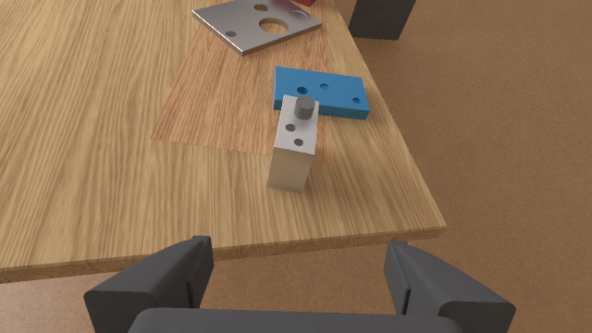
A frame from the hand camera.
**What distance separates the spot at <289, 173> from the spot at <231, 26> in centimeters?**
31.3 centimetres.

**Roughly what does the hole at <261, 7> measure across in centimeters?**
2.7 centimetres.

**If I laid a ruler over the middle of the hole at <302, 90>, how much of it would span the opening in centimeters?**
1.5 centimetres.

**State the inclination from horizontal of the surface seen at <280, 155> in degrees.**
90°.

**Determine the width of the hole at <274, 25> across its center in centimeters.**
5.1 centimetres.

